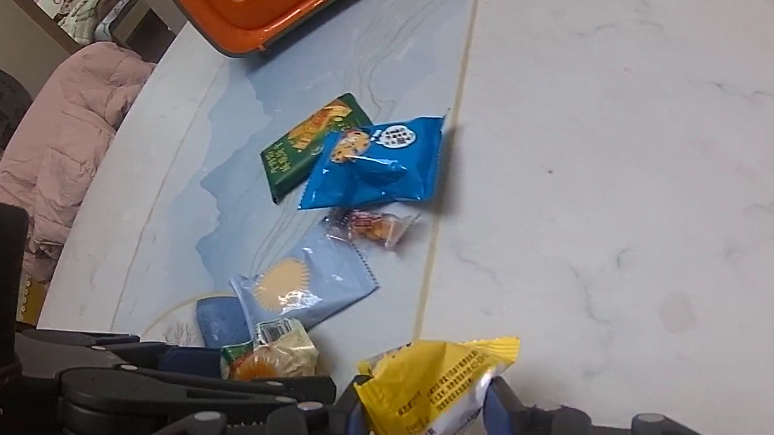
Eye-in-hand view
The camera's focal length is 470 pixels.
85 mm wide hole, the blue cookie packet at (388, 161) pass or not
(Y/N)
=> Y
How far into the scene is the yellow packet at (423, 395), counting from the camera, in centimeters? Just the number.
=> 13.5
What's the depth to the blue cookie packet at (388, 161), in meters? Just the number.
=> 0.257
